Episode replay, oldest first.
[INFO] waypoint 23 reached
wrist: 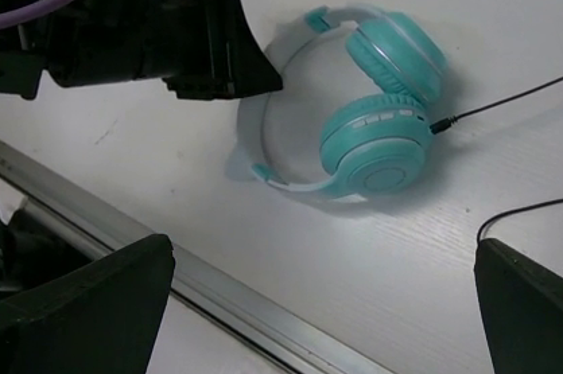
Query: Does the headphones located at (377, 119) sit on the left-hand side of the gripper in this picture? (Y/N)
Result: N
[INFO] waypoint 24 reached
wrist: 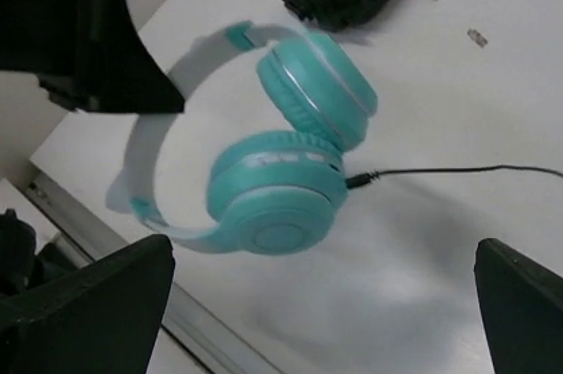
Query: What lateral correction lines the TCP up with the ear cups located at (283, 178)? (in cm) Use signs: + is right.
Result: -2.8
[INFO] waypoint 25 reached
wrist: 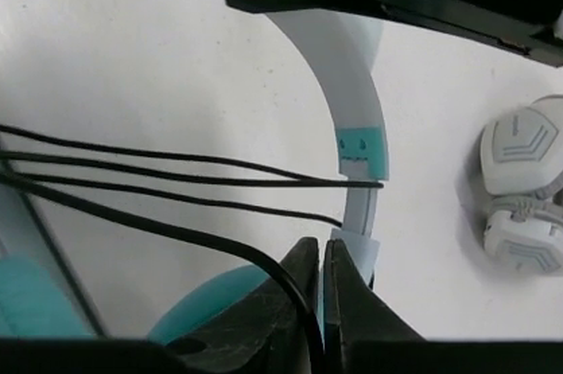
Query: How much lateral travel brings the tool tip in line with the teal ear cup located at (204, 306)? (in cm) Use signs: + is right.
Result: -4.8
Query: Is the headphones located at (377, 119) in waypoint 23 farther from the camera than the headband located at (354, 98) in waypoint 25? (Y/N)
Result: Y
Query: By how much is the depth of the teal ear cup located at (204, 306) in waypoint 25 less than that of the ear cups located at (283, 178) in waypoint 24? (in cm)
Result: 9.2
